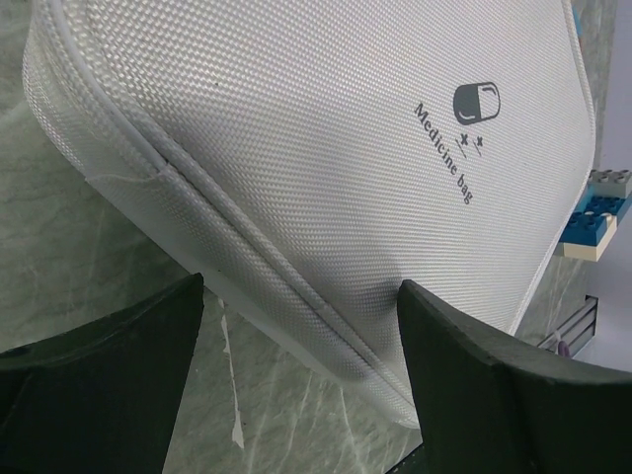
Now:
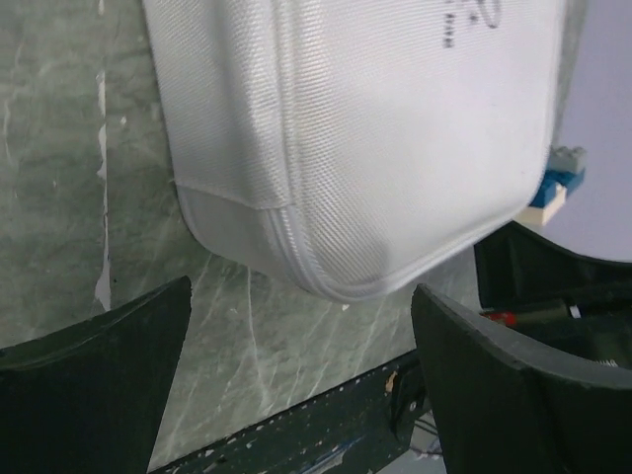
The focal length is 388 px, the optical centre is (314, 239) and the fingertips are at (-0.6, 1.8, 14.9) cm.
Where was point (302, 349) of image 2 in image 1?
[389, 424]
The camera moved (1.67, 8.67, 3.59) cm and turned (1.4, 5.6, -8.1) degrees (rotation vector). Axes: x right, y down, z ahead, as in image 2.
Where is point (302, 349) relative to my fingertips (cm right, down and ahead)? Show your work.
In image 1: (389, 424)
Lens distortion: small
Corrected for the turn = (389, 424) rotated by (-1.4, -5.6, 8.1) degrees = (324, 440)
Disparity in y = 440 - 349 = 91 px
Pixels from centre = 440 - 239 = 201 px
Depth = (focal length * move down - pixels from centre * move ahead) / disparity = (388 * 8.67 - 201 * 3.59) / 91 = (3363.96 - 721.59) / 91 = 2642.37 / 91 = 29.0 cm
Right of the camera = (x - centre x) * depth / focal length = (302 - 314) * 29.0 / 388 = -0.9 cm
Down from the camera = (y - centre y) * depth / focal length = (349 - 239) * 29.0 / 388 = 8.2 cm
From the fingertips = (right, down, depth) - fingertips = (-0.9, 8.2, 29.0) - (-0.6, 1.8, 14.9) = (-0.3, 6.4, 14.1) cm
Would the fingertips close on that exact spot? no
